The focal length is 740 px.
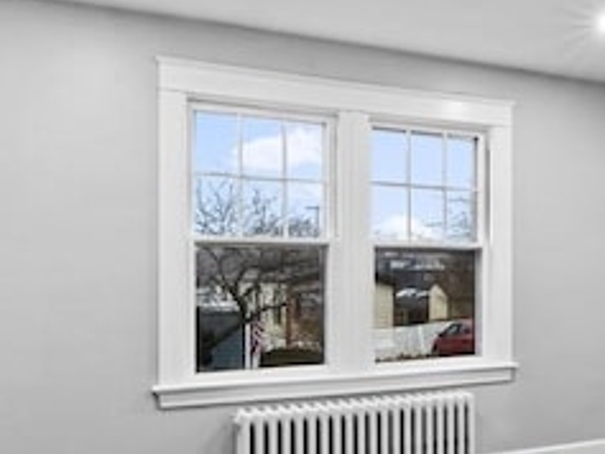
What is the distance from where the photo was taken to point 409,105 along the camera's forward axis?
4.41m

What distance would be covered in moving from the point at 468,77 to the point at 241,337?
206cm

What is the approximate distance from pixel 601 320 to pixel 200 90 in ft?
9.30

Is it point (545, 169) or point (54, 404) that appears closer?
point (54, 404)

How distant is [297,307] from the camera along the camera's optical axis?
431cm

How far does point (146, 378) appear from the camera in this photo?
3.97 m

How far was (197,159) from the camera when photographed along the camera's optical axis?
423 centimetres

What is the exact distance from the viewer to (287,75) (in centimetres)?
424

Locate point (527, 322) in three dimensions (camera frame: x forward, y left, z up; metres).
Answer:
(4.50, -1.43, -0.61)

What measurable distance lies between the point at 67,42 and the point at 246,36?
0.84m

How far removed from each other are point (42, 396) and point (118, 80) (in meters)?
1.58

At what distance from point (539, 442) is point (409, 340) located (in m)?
1.09

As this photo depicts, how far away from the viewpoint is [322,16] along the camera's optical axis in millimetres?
3962

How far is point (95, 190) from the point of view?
4.01 meters

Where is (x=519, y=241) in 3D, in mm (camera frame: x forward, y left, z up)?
(4528, -1377, -85)

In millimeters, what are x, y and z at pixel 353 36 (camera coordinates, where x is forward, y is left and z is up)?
(4233, -317, 1039)

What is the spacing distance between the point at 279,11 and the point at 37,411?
2.26 m

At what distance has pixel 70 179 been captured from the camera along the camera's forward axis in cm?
398

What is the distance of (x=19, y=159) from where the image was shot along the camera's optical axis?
12.9 feet
